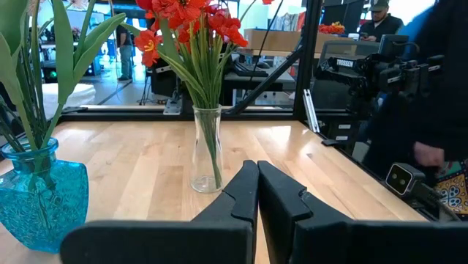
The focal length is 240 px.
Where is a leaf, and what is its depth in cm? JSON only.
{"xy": [63, 39], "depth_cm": 22.6}
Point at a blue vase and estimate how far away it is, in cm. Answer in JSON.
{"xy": [44, 185], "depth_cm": 24.9}
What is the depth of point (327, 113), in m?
0.865
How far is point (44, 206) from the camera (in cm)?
25.0
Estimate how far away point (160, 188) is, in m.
0.406
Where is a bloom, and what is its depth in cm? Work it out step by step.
Location: (147, 40)
Edges: (144, 64), (150, 31)
Span in the image = sqrt((150 - 144)^2 + (64 - 31)^2) = 34 px
Actual span: about 3.4 cm
Distance = focal length * actual span / span in the image = 240 * 3.4 / 34 = 24.0 cm
